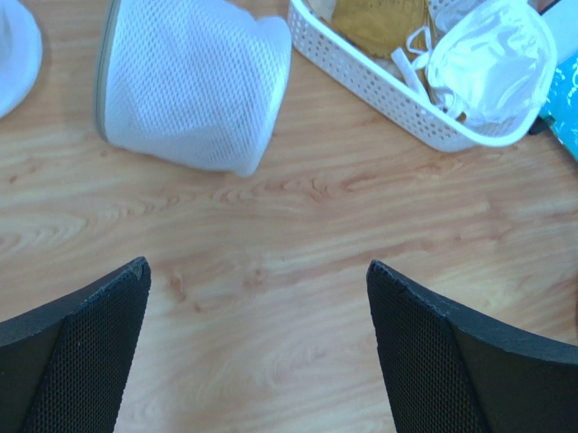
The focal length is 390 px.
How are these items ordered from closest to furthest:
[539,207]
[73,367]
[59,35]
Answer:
[73,367] < [59,35] < [539,207]

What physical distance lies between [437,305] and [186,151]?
0.318 metres

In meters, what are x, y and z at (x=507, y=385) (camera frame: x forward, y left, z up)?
(0.067, -0.036, -0.028)

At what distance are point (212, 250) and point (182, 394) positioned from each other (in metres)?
0.154

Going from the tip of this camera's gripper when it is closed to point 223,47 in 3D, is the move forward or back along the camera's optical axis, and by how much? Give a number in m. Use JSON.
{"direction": "forward", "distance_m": 0.179}

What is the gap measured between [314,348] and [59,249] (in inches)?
11.70

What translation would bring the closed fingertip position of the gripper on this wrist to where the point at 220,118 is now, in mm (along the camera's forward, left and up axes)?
(199, 50, 109)

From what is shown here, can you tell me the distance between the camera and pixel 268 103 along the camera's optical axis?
1.119ft

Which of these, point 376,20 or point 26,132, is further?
point 376,20

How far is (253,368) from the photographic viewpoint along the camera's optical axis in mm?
420

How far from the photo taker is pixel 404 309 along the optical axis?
0.112 metres

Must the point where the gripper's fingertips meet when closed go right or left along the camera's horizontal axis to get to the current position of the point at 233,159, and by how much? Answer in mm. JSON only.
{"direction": "left", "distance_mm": 42}

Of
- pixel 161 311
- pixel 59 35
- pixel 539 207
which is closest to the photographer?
pixel 161 311

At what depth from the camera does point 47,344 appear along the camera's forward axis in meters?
0.074

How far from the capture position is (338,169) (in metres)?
0.509

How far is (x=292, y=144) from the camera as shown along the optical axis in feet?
1.637

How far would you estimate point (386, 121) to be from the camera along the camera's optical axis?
1.797 feet

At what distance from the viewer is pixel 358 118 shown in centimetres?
53.6

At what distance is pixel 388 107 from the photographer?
51.6cm

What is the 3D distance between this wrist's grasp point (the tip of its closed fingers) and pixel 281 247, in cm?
31.4

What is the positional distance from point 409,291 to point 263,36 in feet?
0.948

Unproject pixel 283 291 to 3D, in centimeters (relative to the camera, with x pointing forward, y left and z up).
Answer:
(45.0, 0.7, -8.7)

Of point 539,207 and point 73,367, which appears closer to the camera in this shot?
point 73,367

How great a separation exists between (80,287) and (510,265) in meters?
0.539

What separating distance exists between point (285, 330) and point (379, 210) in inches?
7.64

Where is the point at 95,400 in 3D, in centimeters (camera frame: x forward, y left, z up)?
(9.7, 5.0, -4.8)

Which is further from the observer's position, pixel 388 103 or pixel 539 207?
pixel 539 207
